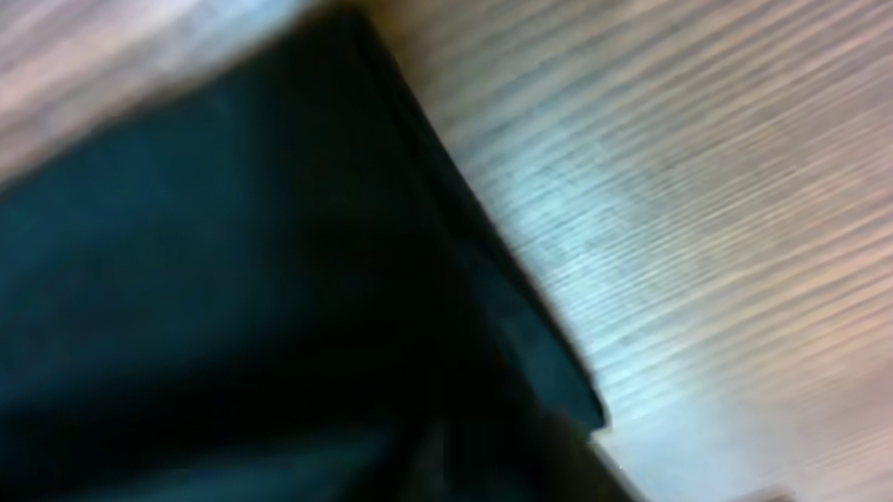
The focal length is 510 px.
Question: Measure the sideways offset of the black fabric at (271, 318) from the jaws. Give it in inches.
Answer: Approximately 2.6 in to the left.

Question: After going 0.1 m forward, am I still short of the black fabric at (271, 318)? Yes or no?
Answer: no

